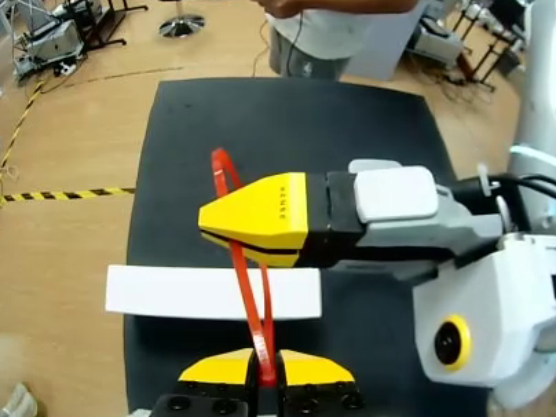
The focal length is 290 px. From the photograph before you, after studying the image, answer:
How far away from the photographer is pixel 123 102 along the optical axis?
1.545 metres

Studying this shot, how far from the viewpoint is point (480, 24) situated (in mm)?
2777

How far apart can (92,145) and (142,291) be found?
1.481 metres

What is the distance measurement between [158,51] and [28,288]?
5.757 ft

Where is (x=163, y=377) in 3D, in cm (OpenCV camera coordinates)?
(-18.0, 26.3, 37.5)

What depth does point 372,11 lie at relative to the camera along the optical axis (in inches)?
18.76

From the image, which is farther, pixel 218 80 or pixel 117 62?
pixel 117 62

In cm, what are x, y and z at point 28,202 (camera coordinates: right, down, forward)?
(-143.9, -6.0, 122.9)

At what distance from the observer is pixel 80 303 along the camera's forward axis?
1.071 metres

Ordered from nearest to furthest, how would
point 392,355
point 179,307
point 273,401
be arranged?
1. point 179,307
2. point 273,401
3. point 392,355

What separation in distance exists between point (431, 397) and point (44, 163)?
2.036 meters

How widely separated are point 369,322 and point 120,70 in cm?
210.4

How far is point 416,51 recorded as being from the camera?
1880mm

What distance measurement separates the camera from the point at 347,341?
0.428 meters

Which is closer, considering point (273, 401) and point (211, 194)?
point (273, 401)

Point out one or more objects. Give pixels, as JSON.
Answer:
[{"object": "red tape", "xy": [251, 297]}]

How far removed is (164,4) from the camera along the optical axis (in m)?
2.078

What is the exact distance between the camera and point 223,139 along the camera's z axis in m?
0.559
